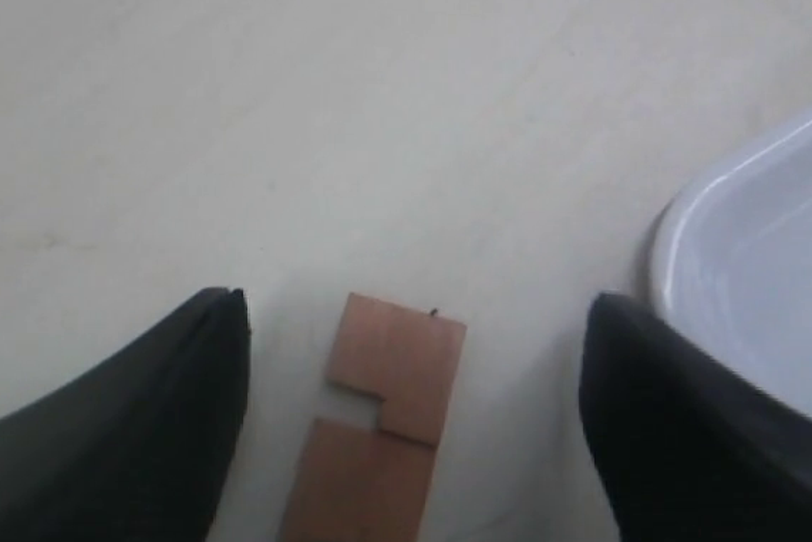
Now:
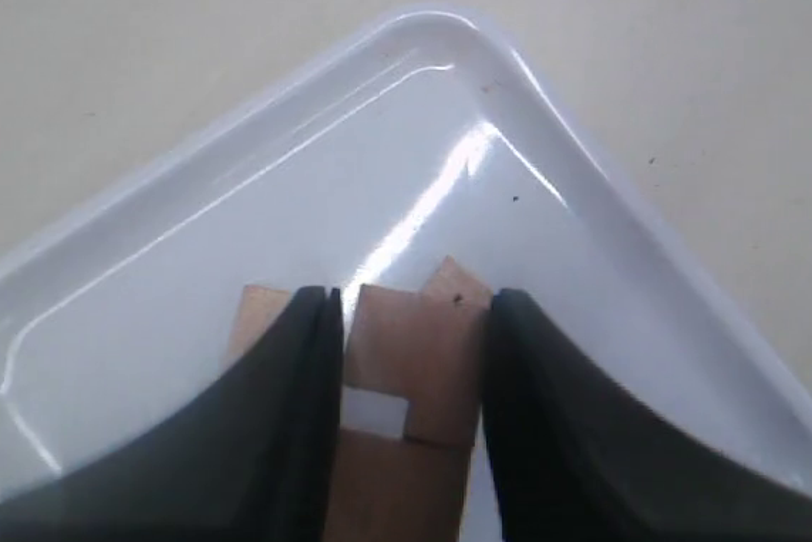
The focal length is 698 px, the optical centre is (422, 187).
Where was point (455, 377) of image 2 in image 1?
moved
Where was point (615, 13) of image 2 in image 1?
out of view
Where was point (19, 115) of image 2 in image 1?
[656, 7]
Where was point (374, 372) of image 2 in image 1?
moved
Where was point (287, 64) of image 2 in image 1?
out of view
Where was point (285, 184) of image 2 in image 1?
out of view
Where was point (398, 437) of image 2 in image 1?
moved
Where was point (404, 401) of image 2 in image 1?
moved
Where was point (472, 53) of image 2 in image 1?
out of view
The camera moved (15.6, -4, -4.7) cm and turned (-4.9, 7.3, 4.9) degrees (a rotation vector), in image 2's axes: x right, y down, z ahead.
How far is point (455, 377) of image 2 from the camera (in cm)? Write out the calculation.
Match in image 1: it moved, so can't triangulate
Estimated depth: about 12.5 cm
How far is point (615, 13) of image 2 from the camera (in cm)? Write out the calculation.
Match in image 1: out of view, so can't triangulate
Estimated depth: about 23.8 cm
